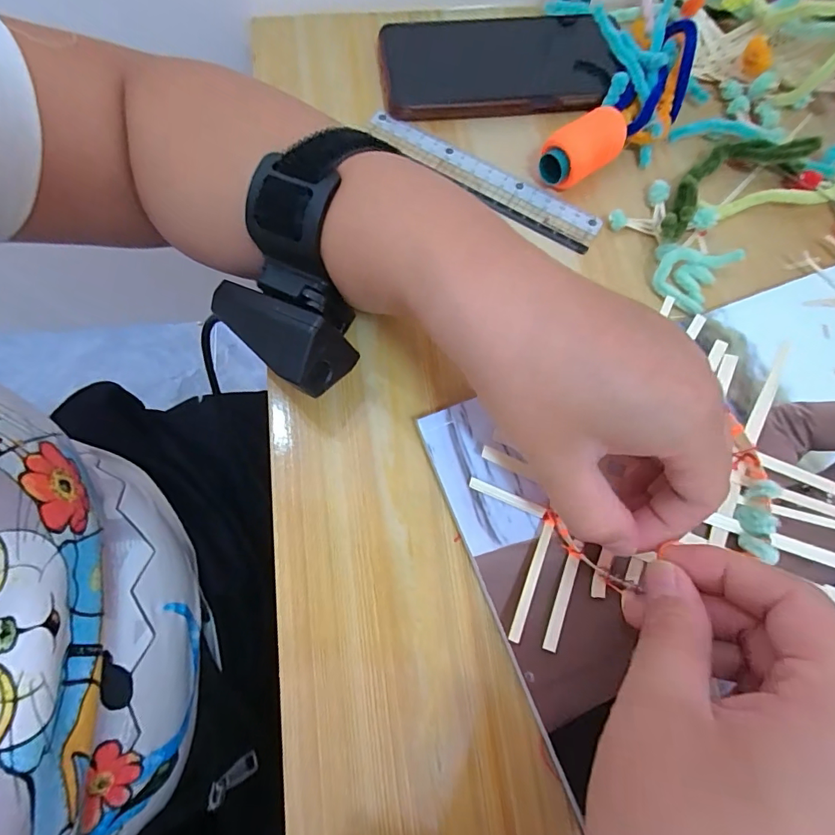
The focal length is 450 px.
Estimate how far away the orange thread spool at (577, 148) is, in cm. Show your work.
Edges: (539, 174), (626, 119)
True size ≈ 6.1 cm
Size in pixels = √((626 − 539)² + (174 − 119)²) = 103 px
Depth = focal length × true size ÷ size in pixels = 450 × 6.1 ÷ 103 = 26.7 cm
